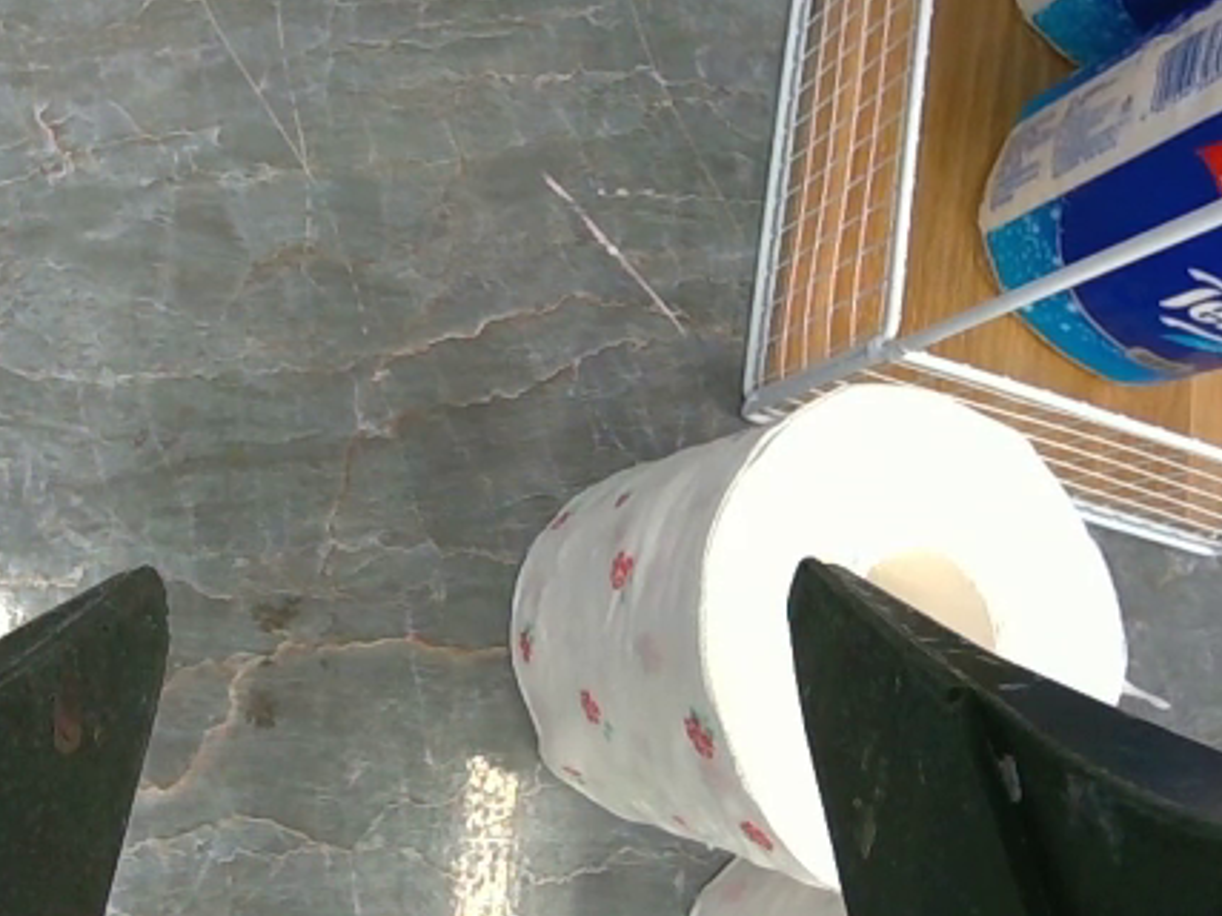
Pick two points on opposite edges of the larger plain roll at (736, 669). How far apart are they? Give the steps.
Actual size ≈ 15.1 cm
Endpoints: (565, 781), (1046, 470)
Apparent size = √((1046 − 565)² + (781 − 470)²) = 573 px
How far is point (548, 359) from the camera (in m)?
0.348
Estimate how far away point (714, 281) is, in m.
0.370
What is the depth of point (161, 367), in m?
0.313
